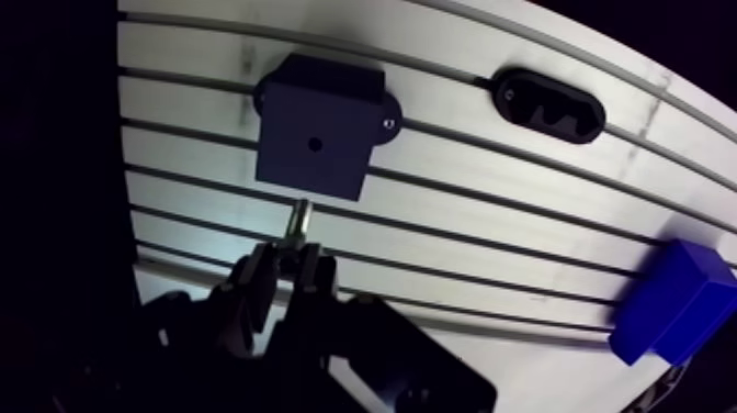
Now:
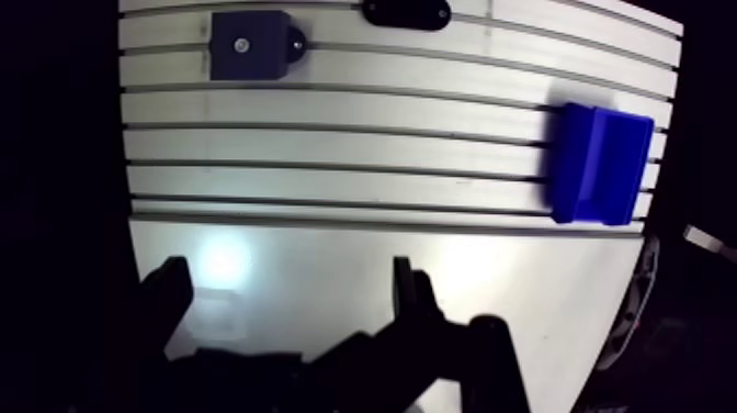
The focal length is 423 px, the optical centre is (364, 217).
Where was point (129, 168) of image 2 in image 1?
[134, 213]
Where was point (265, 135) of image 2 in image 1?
[319, 218]
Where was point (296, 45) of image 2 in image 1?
[387, 124]
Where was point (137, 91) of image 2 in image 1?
[145, 127]
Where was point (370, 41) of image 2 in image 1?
[488, 135]
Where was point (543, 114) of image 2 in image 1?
[645, 246]
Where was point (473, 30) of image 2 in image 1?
[618, 147]
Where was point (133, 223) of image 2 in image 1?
[139, 273]
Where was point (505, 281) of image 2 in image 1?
[539, 378]
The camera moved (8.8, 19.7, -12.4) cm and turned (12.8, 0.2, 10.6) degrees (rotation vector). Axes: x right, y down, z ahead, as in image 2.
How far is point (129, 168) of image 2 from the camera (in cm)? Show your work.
Match in image 1: (134, 213)
Lens distortion: too large to triangulate
Depth by eye ≈ 51.1 cm
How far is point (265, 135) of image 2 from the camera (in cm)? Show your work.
Match in image 1: (319, 218)
Lens distortion: small
Corrected for the turn = (319, 218) rotated by (-12.8, -0.2, -10.6) degrees = (326, 322)
Shift in y = 322 − 135 = 187 px
Pixels from centre = 322 − 217 = 105 px
Depth = (focal length × move down − pixels from centre × move ahead) / shift = (423 × 19.7 − 105 × (-12.4)) / 187 = (8333.1 − (-1302)) / 187 = 9635.1 / 187 = 51.5 cm
